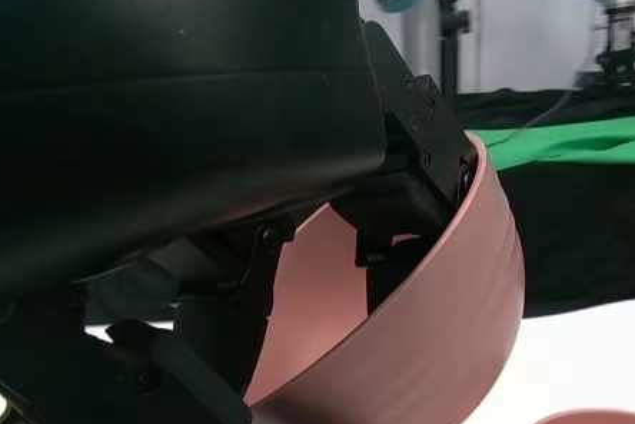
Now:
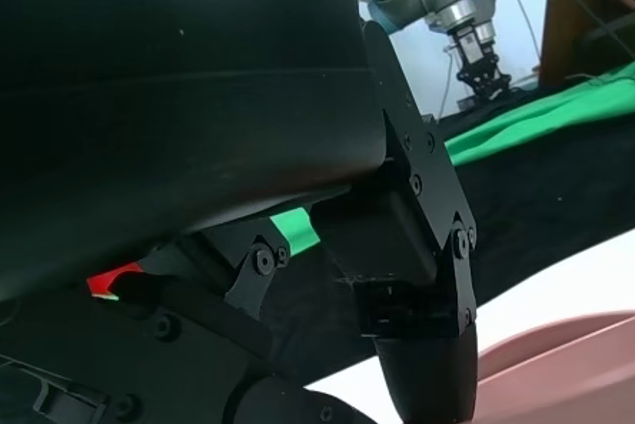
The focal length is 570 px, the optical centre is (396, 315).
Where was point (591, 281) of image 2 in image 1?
out of view
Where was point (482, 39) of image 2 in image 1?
[634, 27]
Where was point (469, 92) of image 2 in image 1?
[599, 77]
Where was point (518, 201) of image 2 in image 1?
[615, 214]
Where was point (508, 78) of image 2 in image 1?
out of view
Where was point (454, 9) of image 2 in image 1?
out of view
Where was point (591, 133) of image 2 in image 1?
out of view
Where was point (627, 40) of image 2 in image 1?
out of view
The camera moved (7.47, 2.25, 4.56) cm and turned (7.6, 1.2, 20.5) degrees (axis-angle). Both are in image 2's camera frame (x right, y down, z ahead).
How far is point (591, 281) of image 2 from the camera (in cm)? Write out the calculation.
In image 1: out of view, so can't triangulate
Depth ≈ 44.7 cm
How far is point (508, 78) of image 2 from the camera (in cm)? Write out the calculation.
In image 1: out of view, so can't triangulate
Depth ≈ 126.0 cm
